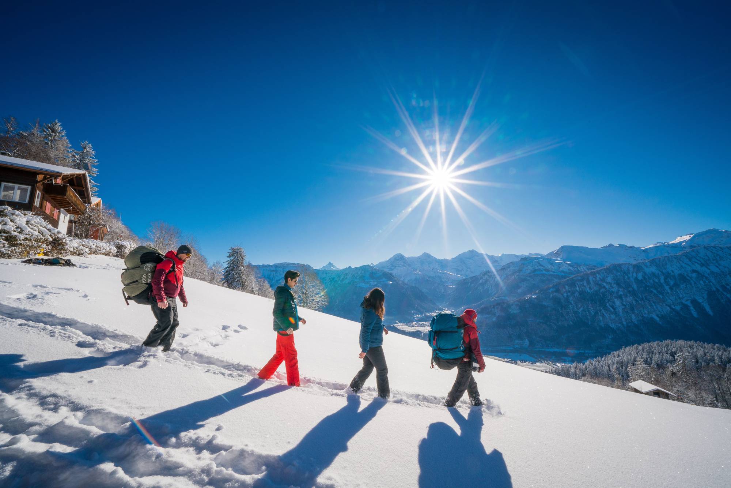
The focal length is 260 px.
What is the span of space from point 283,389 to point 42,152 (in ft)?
170

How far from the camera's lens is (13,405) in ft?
8.82

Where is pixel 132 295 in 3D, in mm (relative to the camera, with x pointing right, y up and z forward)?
(-4341, -951, 4918)

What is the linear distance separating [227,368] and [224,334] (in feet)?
8.47

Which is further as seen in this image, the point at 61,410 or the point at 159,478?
the point at 61,410

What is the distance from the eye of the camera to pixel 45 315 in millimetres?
5676

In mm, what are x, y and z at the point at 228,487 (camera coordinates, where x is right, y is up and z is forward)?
(-1125, -1993, 2160)

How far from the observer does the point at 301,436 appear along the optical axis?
9.91ft

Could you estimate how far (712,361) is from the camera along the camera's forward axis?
7144 centimetres

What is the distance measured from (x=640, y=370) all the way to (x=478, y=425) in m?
106

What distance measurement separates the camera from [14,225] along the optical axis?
43.5ft

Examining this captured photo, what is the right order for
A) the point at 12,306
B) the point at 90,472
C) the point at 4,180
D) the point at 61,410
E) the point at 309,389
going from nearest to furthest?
1. the point at 90,472
2. the point at 61,410
3. the point at 309,389
4. the point at 12,306
5. the point at 4,180

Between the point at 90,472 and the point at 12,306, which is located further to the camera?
the point at 12,306

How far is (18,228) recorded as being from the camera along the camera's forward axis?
13.5 m

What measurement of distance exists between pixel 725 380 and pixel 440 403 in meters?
97.7

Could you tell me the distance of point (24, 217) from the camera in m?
14.4

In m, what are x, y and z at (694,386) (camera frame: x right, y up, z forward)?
(71.99, -31.06, 57.66)

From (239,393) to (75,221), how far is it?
40.4 metres

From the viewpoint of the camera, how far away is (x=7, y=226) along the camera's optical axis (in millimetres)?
12969

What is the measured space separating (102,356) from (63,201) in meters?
32.1

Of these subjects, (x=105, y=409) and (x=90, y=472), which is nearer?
(x=90, y=472)

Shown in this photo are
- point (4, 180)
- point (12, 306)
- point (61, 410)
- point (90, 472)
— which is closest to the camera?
point (90, 472)

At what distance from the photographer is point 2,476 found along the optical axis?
188 cm
